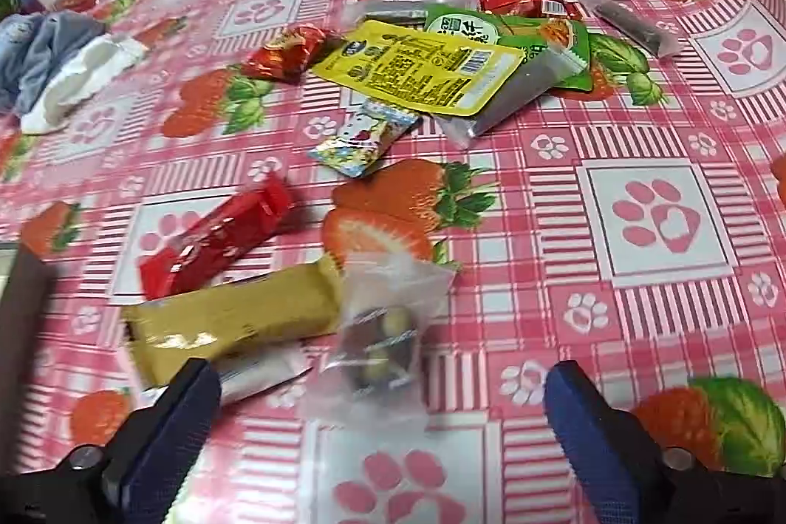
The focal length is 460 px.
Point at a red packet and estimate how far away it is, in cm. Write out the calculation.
Position in the image: (247, 218)
Edges: (201, 219), (232, 262)
Apparent span = sqrt((232 - 201)^2 + (262 - 219)^2) = 53 px
Real span: about 2.6 cm
Distance = focal length * real span / apparent span = 460 * 2.6 / 53 = 22.6 cm
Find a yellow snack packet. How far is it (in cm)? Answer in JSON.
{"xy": [407, 68], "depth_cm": 26.5}
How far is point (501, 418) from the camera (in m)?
0.16
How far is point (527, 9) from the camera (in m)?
0.28
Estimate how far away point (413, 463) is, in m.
0.15
